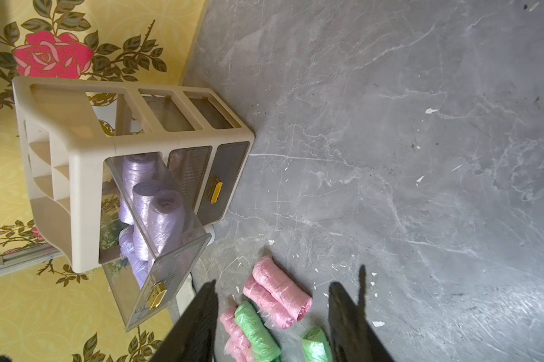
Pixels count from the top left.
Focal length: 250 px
Estimate the distance between the fingertips and the pink roll @ <267, 273>. [inches] Leave out the unit. -> 13.7
Estimate the distance between the fingertips and the purple roll @ <166, 213>. [inches] Leave out the unit. -> 8.2
Estimate the distance between the fingertips and the green roll @ <314, 342>. [inches] Leave out the unit. -> 13.1
